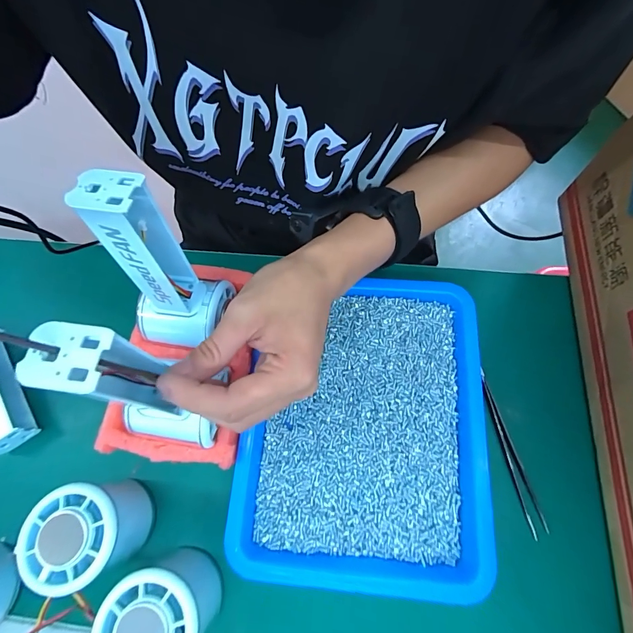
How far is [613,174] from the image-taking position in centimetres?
26.2

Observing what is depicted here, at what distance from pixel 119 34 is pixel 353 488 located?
0.324 m

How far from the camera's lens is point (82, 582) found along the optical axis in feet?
0.650

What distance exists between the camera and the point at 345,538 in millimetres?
241

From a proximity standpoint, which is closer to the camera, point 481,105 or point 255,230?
point 481,105

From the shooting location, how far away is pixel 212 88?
0.751ft

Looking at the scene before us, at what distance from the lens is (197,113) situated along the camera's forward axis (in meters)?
0.246

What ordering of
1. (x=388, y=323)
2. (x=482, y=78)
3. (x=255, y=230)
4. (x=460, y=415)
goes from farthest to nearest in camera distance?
(x=255, y=230), (x=388, y=323), (x=460, y=415), (x=482, y=78)

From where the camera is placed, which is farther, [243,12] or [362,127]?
[362,127]

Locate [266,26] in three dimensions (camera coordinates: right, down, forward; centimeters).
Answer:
(-2.8, -16.1, 19.3)

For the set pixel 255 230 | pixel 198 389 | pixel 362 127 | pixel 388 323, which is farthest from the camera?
pixel 255 230

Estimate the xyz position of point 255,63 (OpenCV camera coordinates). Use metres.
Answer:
(-0.037, -0.154, 0.212)

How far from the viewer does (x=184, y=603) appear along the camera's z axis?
19.2 centimetres

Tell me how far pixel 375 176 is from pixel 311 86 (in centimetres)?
8.8

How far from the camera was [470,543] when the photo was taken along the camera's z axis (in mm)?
228

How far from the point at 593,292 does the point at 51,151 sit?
1.933 feet

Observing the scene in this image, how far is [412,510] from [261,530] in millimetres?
107

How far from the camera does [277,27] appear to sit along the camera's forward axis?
0.193m

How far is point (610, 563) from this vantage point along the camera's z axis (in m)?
0.235

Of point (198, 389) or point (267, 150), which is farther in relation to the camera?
point (267, 150)

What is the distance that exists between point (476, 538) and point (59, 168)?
1.883 ft

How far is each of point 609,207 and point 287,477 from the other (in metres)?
0.316

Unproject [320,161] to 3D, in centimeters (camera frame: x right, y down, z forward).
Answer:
(0.3, -11.6, 26.1)
